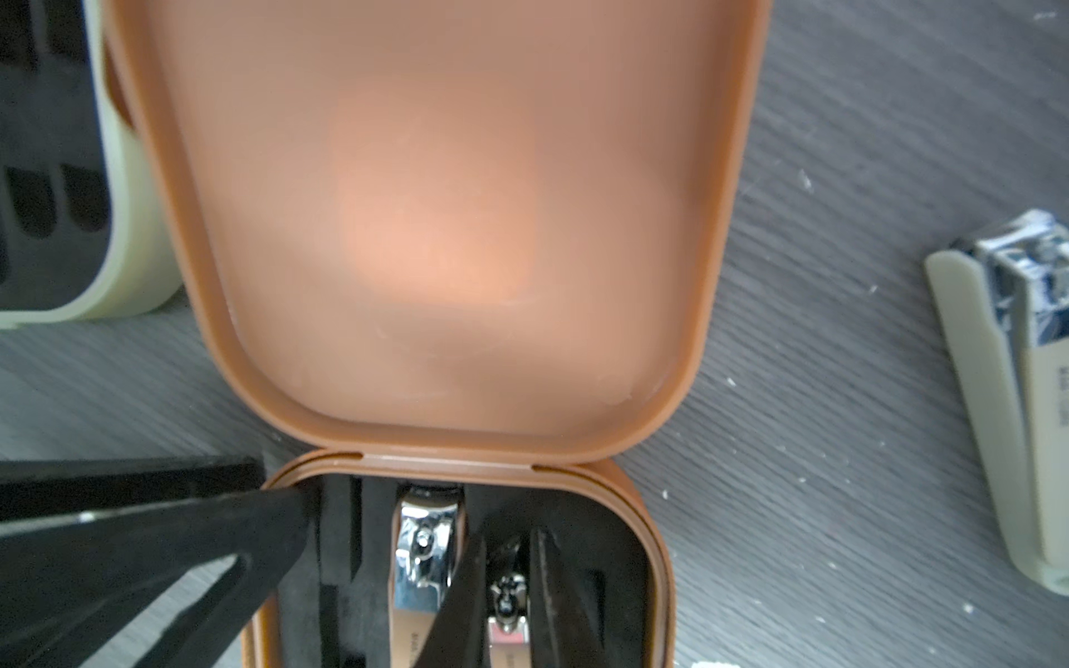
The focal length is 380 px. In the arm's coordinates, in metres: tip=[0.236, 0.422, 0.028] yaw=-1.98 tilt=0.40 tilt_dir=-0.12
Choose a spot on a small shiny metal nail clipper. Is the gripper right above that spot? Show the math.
Small shiny metal nail clipper: pixel (505, 600)
Where the gripper would land: (524, 549)
Gap right in the picture ≈ -0.003 m
Gap up in the picture ≈ -0.006 m
Picture right, in the arm's axes = (cos(yaw), sin(yaw)) = (cos(-1.98), sin(-1.98)) = (-0.398, -0.917)
Picture up, in the arm's axes = (-sin(yaw), cos(yaw)) = (0.917, -0.398)
Move = gap right × picture right + gap up × picture up = -0.003 × (-0.398, -0.917) + (-0.006) × (0.917, -0.398) = (-0.004, 0.005) m
Goal = tip + move = (0.236, 0.422) + (-0.004, 0.005) = (0.232, 0.427) m
Distance to move = √((-0.004)² + 0.005²) = 0.006 m
Lined up (within 0.02 m)? 0.006 < 0.02, so yes
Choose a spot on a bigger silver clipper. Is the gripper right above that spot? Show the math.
Bigger silver clipper: pixel (428, 549)
Where the gripper would land: (524, 549)
Gap right in the picture ≈ -0.021 m
Gap up in the picture ≈ 0.004 m
Picture right, in the arm's axes = (cos(yaw), sin(yaw)) = (cos(-1.98), sin(-1.98)) = (-0.398, -0.917)
Picture up, in the arm's axes = (-sin(yaw), cos(yaw)) = (0.917, -0.398)
Move = gap right × picture right + gap up × picture up = -0.021 × (-0.398, -0.917) + 0.004 × (0.917, -0.398) = (0.012, 0.018) m
Goal = tip + move = (0.236, 0.422) + (0.012, 0.018) = (0.248, 0.440) m
Distance to move = √(0.012² + 0.018²) = 0.022 m
Lined up (within 0.02 m)? 0.022 ≥ 0.02, so no
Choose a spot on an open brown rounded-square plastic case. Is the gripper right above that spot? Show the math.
Open brown rounded-square plastic case: pixel (440, 230)
Where the gripper would land: (524, 549)
Gap right in the picture ≈ -0.015 m
Gap up in the picture ≈ 0.072 m
Picture right, in the arm's axes = (cos(yaw), sin(yaw)) = (cos(-1.98), sin(-1.98)) = (-0.398, -0.917)
Picture up, in the arm's axes = (-sin(yaw), cos(yaw)) = (0.917, -0.398)
Move = gap right × picture right + gap up × picture up = -0.015 × (-0.398, -0.917) + 0.072 × (0.917, -0.398) = (0.072, -0.015) m
Goal = tip + move = (0.236, 0.422) + (0.072, -0.015) = (0.308, 0.407) m
Distance to move = √(0.072² + (-0.015)²) = 0.074 m
Lined up (within 0.02 m)? 0.074 ≥ 0.02, so no
